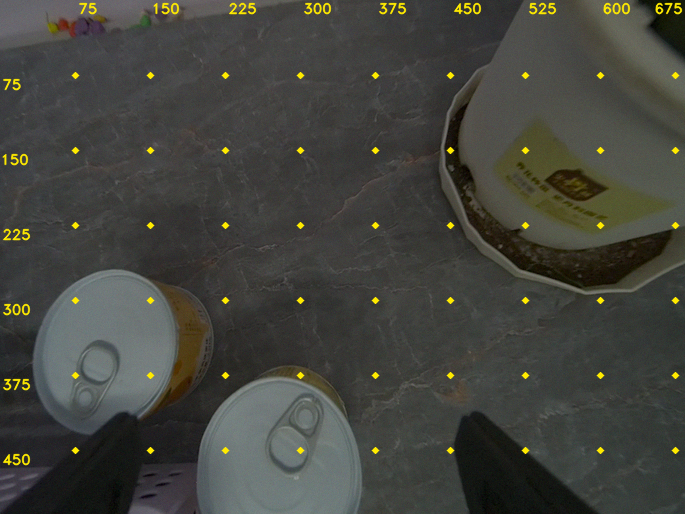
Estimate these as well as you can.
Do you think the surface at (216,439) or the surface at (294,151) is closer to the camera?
the surface at (216,439)
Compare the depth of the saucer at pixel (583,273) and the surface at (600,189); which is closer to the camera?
the surface at (600,189)
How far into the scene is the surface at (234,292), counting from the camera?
approximately 22.6 cm
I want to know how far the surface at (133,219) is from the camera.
approximately 23.1 cm
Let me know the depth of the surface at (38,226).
approximately 22.5 cm
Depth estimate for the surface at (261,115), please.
approximately 25.5 cm
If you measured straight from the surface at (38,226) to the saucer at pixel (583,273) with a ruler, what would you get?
approximately 38.3 cm
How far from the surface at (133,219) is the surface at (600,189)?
approximately 27.8 cm
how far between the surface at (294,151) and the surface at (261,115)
approximately 4.0 cm
